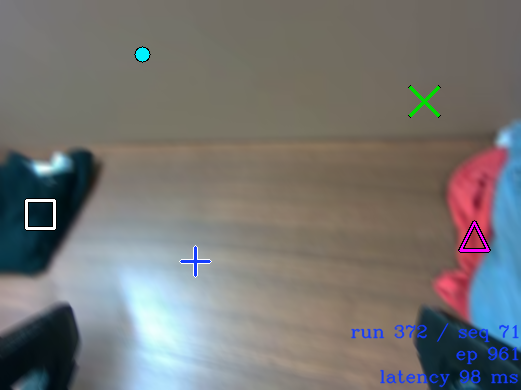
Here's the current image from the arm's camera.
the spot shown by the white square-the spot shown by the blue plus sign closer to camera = The spot shown by the blue plus sign.
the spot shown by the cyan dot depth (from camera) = 22in.
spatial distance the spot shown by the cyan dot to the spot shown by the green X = 17in.
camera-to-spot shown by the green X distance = 20in.
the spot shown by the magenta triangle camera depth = 18in.
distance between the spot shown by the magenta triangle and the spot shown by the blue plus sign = 16in.
